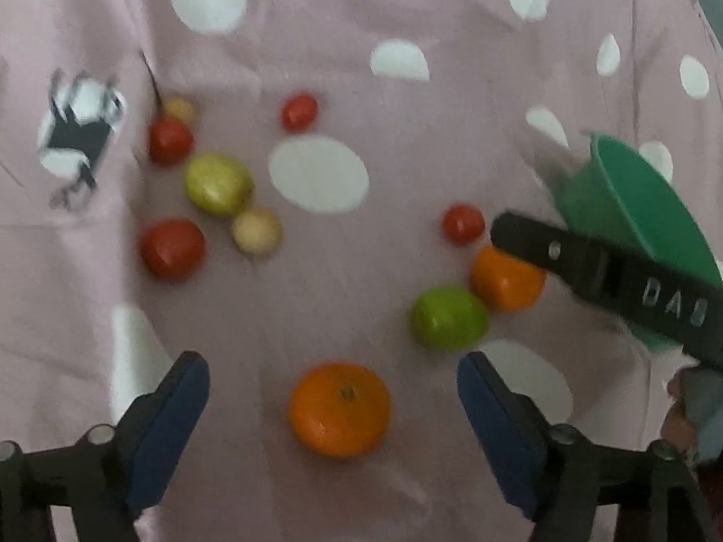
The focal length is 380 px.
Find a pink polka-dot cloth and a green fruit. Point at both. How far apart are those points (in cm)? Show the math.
Pink polka-dot cloth: pixel (467, 20), depth ≈ 32.0 cm
Green fruit: pixel (450, 317), depth ≈ 17.9 cm
Offset in the image plane ≈ 28.2 cm
Depth offset = 32.0 - 17.9 = 14.1 cm
Distance = sqrt(offset in the image plane^2 + depth offset^2) = sqrt(28.2^2 + 14.1^2) = 31.5 cm
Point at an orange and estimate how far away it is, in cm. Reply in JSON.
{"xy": [339, 404], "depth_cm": 14.0}
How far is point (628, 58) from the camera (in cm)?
37.9
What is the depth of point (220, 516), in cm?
12.3
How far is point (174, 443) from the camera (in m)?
0.082
